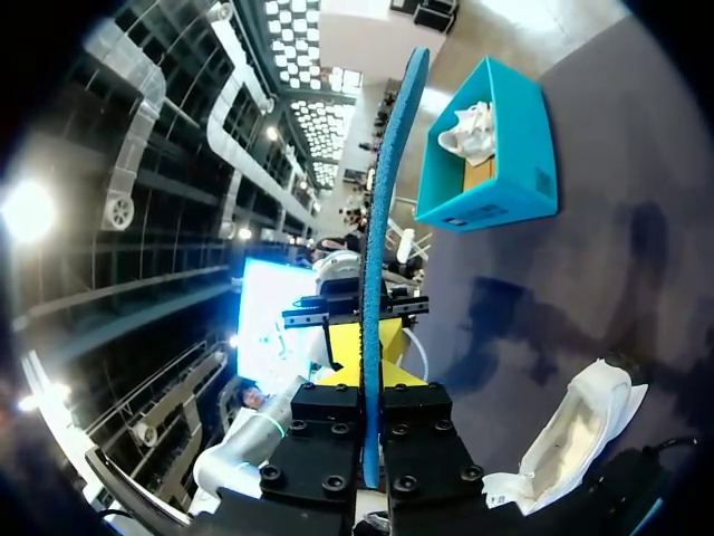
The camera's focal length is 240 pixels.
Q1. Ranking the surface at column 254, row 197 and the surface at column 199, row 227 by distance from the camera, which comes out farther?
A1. The surface at column 254, row 197

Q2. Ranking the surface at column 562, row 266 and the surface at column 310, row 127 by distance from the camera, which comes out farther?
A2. The surface at column 310, row 127

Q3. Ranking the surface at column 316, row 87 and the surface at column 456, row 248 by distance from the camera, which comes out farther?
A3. The surface at column 316, row 87

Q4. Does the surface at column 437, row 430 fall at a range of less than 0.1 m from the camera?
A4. Yes

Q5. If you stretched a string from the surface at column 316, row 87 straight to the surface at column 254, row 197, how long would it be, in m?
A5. 3.93 m

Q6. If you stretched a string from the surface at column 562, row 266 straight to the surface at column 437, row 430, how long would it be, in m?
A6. 0.34 m

